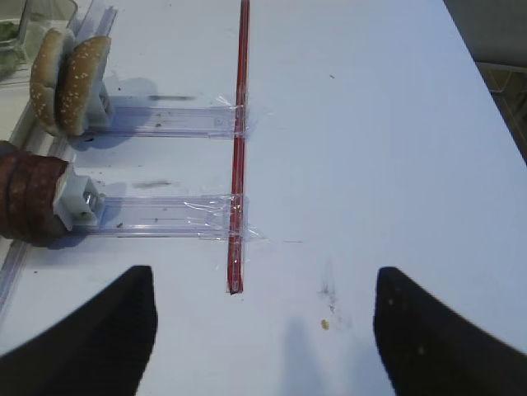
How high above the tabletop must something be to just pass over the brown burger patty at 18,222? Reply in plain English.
It reaches 0.061 meters.
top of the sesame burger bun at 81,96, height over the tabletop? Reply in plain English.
It reaches 0.085 meters.
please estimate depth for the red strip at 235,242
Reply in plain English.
Estimated at 0.321 meters.
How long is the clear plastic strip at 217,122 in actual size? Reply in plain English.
Roughly 0.118 meters at its longest.
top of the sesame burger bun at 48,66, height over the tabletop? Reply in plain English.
Its top is 0.096 meters up.
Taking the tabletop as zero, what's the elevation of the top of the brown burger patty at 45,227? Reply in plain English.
It reaches 0.059 meters.
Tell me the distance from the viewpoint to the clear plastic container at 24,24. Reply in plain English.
About 0.419 meters from the camera.
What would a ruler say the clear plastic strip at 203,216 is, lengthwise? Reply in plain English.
Roughly 0.104 meters at its longest.
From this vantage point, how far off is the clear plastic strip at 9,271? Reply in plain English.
0.301 meters from the camera.
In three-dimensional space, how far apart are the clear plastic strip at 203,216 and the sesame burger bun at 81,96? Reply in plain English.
Estimated: 0.133 meters.
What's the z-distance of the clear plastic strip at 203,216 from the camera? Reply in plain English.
Roughly 0.335 meters from the viewpoint.
